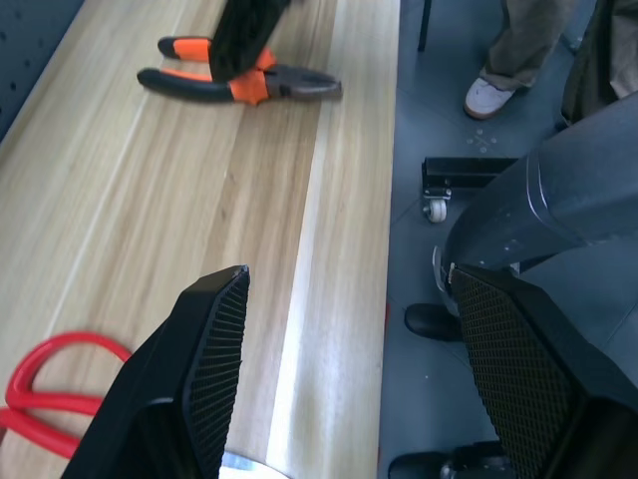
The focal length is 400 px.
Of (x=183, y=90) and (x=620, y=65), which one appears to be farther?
(x=620, y=65)

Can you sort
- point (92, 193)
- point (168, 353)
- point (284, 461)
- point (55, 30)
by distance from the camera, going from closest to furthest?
1. point (168, 353)
2. point (284, 461)
3. point (92, 193)
4. point (55, 30)

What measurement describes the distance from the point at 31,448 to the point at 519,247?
15.85 inches

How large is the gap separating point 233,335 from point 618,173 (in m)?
0.31

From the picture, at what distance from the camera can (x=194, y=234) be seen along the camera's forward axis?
240 millimetres

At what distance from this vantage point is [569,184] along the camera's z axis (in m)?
0.31

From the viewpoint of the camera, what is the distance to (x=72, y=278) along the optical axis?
233 millimetres

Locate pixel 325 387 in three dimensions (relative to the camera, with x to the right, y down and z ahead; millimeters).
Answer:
(3, 74, 199)

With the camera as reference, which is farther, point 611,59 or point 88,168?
point 611,59

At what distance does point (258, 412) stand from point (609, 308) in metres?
0.96

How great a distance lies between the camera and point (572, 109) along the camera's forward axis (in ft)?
3.33

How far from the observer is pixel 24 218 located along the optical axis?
25.3cm

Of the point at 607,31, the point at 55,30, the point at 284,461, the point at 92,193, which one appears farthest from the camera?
the point at 607,31

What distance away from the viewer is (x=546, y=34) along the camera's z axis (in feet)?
2.86

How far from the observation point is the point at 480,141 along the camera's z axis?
1.06m

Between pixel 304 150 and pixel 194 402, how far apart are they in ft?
0.71

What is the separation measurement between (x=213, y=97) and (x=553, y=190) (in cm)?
27.8

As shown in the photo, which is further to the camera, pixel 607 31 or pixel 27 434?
pixel 607 31

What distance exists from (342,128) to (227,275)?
0.19 meters

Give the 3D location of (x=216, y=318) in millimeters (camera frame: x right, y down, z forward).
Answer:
(-19, 15, 75)

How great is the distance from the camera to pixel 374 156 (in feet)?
0.84

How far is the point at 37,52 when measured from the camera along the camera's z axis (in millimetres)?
308

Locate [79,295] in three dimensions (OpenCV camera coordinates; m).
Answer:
(-0.140, 0.032, 0.228)
